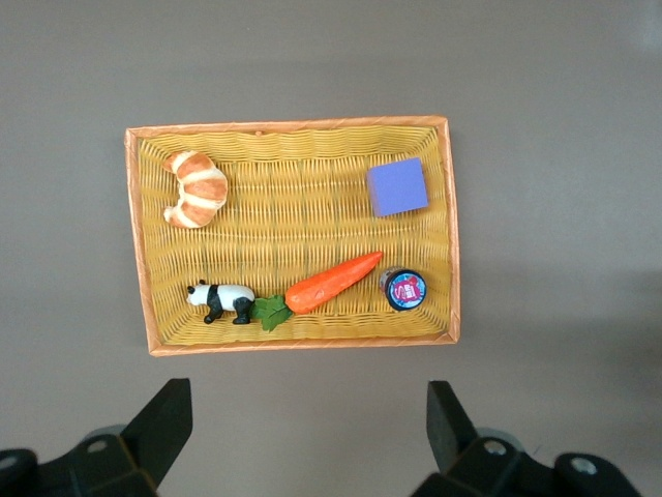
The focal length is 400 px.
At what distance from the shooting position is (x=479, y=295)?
1.852ft

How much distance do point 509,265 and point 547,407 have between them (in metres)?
0.217

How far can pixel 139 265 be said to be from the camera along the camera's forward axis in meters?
0.491

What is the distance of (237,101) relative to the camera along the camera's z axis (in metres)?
0.542

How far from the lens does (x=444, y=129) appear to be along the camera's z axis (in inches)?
19.12

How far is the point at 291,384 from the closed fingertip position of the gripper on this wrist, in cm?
42.8

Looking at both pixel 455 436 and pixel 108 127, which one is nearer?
pixel 455 436

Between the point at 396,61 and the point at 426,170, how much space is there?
158 millimetres

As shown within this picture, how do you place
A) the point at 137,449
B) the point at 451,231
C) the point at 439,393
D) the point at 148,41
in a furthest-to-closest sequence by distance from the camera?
the point at 148,41 > the point at 451,231 > the point at 439,393 > the point at 137,449

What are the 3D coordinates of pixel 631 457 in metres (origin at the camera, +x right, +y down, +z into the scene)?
(0.436, 0.299, 0.584)

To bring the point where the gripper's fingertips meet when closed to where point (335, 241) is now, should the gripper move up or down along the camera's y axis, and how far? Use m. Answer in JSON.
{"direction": "up", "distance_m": 0.078}

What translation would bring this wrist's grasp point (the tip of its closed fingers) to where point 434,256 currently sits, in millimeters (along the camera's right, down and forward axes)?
(142, -58, 359)

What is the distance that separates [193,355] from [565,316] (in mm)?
531

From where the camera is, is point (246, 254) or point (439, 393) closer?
point (439, 393)

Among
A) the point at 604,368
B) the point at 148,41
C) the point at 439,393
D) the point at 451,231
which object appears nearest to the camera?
the point at 439,393

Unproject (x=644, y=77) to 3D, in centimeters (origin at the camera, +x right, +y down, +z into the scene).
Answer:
(42.5, -24.1, 54.5)

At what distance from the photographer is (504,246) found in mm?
560

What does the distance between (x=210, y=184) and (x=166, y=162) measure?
0.238 feet

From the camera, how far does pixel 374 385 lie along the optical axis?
57.2 cm

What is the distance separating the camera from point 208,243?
0.550m

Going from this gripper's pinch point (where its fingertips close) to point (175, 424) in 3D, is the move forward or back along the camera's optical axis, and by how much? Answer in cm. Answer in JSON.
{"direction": "back", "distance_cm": 2.8}

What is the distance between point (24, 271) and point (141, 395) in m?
0.236

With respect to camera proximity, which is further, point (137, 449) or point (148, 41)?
point (148, 41)

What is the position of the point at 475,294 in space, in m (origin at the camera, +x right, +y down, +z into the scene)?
(0.199, 0.059, 0.564)

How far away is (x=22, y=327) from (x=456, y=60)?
70.8cm

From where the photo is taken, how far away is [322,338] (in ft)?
1.683

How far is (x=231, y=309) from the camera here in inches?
20.81
